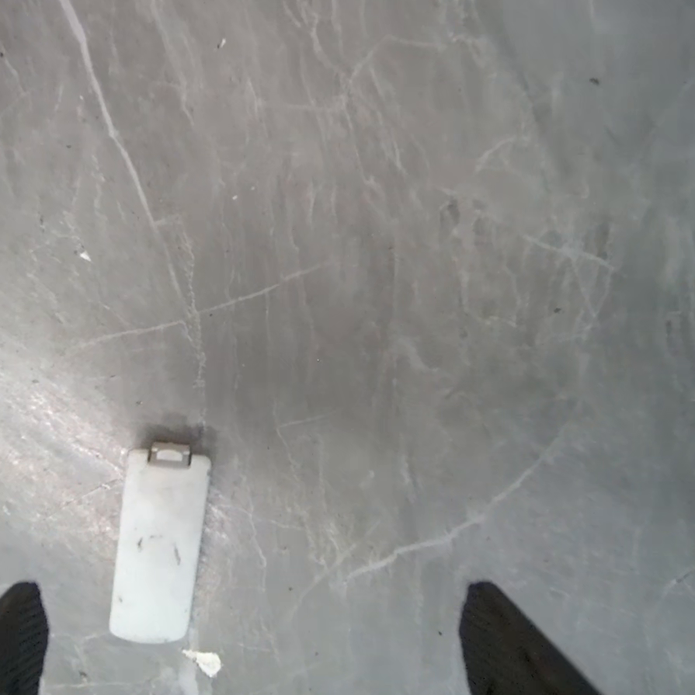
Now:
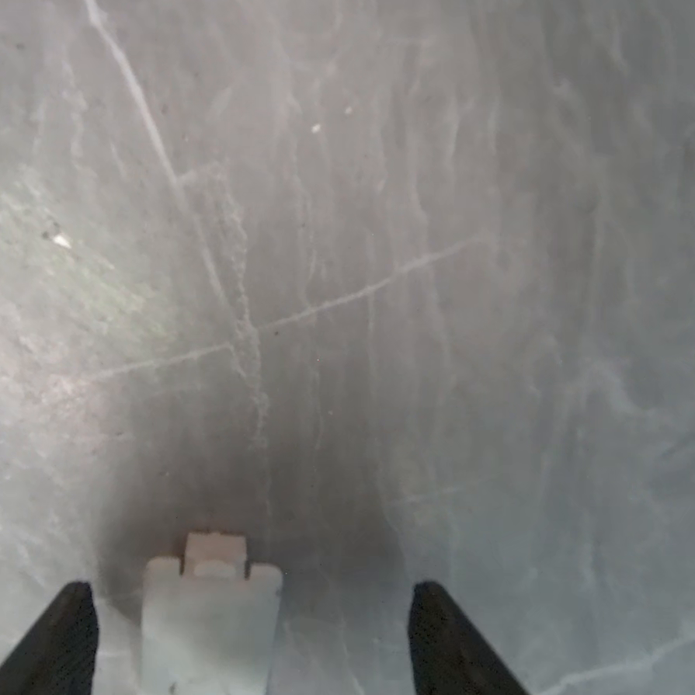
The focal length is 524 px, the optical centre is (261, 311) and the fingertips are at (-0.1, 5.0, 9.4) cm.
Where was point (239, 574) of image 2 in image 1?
[184, 461]
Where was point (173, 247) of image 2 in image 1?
[151, 262]
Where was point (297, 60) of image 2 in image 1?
[224, 160]
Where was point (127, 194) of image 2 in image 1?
[125, 230]
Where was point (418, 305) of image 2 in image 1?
[294, 300]
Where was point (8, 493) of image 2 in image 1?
[40, 414]
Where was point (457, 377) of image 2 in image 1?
[319, 345]
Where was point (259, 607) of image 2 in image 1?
[196, 484]
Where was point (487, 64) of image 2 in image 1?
[328, 166]
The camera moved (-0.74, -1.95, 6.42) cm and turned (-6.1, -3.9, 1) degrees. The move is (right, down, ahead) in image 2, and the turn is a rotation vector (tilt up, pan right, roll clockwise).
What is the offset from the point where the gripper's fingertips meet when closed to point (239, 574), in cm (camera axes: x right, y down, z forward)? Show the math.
In image 1: (184, 461)
Lens distortion: small
Without the rotation = (184, 461) rotated by (6.1, 3.9, -1) degrees = (224, 402)
Shift in y = 402 − 574 = -172 px
Pixels from centre = 402 − 311 = 91 px
Depth = (focal length × move down − pixels from centre × move ahead) / shift = (524 × (-1.95) − 91 × 6.42) / (-172) = (-1021.8 − 584.22) / (-172) = -1606.02 / (-172) = 9.3 cm
Right of the camera ≈ -0.4 cm
Down from the camera ≈ 4.4 cm
From the fingertips = (right, down, depth) − fingertips = (-0.4, 4.4, 9.3) − (-0.1, 5.0, 9.4) = (-0.3, -0.6, -0.1) cm
Between the fingers? yes
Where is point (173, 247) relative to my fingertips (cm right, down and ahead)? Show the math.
In image 1: (151, 262)
Lens distortion: small
Without the rotation = (151, 262) rotated by (6.1, 3.9, -1) degrees = (185, 208)
Shift in y = 208 − 247 = -39 px
Pixels from centre = 208 − 311 = -103 px
Depth = (focal length × move down − pixels from centre × move ahead) / shift = (524 × (-1.95) − (-103) × 6.42) / (-39) = (-1021.8 − (-661.26)) / (-39) = -360.54 / (-39) = 9.2 cm
Right of the camera = (x − centre x) × depth / focal length = (173 − 261) × 9.2 / 524 = -1.5 cm
Down from the camera = (y − centre y) × depth / focal length = (247 − 311) × 9.2 / 524 = -1.1 cm
From the fingertips = (right, down, depth) − fingertips = (-1.5, -1.1, 9.2) − (-0.1, 5.0, 9.4) = (-1.4, -6.1, -0.2) cm
Between the fingers? no
